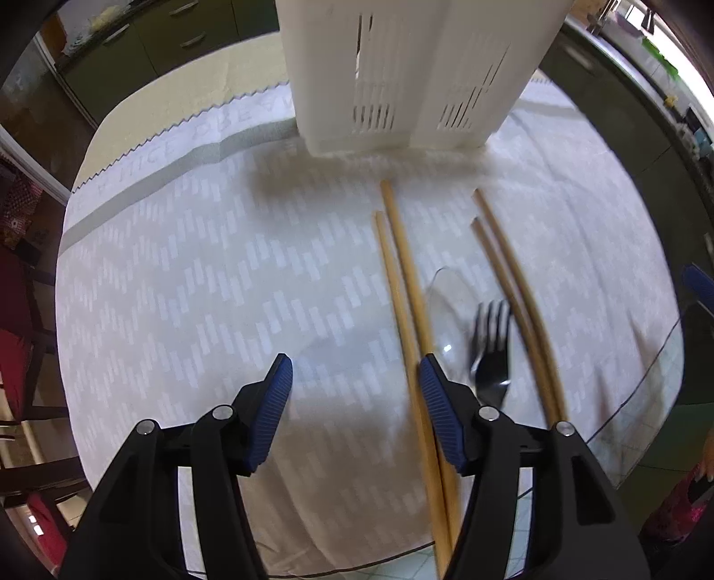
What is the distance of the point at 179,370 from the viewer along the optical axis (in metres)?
0.126

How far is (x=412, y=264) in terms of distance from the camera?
0.143 meters

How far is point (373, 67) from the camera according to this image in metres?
0.094

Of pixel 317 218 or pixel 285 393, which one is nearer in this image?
pixel 285 393

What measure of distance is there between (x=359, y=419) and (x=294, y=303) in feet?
0.218

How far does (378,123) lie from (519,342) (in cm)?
15.0

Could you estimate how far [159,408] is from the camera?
0.119 metres

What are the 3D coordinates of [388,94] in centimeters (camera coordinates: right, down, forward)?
(1.7, -10.2, 11.4)

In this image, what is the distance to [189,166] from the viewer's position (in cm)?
15.5

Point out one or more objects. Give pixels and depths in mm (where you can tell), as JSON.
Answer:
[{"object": "black fork", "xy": [491, 352], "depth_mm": 133}, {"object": "clear spoon", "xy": [446, 304]}]

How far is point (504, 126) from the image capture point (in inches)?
6.91

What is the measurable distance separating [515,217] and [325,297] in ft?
0.435

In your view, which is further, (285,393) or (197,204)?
(197,204)

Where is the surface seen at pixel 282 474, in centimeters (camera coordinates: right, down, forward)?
(-3.8, 9.4, 11.6)

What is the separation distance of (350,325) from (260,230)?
72 mm

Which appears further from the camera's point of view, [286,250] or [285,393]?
[286,250]

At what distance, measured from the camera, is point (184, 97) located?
0.177 m

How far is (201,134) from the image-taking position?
0.163m
